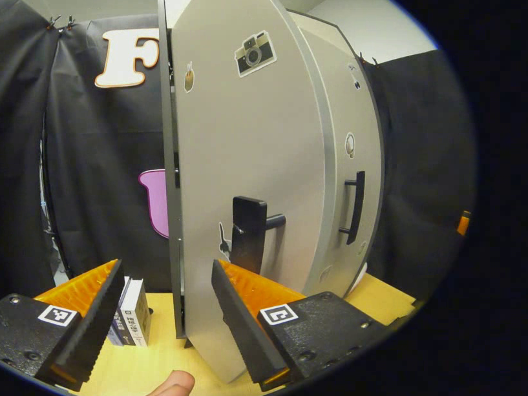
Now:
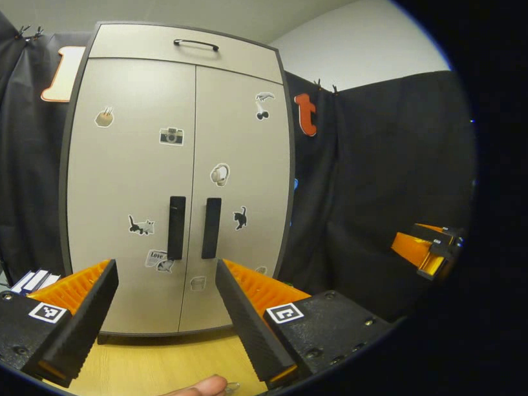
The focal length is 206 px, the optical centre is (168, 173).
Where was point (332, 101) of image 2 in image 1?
[376, 74]
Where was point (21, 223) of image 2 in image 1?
[88, 226]
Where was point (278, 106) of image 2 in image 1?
[361, 77]
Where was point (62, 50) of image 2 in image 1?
[106, 35]
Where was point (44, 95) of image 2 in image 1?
[98, 82]
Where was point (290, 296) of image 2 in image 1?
on the gripper
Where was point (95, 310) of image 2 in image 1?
on the gripper
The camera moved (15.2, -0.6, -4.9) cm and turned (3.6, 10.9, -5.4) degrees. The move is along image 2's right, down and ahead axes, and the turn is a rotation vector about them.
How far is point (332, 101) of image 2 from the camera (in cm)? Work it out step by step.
Match in image 1: (376, 74)
Lens distortion: too large to triangulate
Depth by eye ≈ 86.7 cm
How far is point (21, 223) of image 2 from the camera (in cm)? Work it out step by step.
Match in image 1: (88, 226)
Lens distortion: too large to triangulate
Depth by eye ≈ 63.5 cm
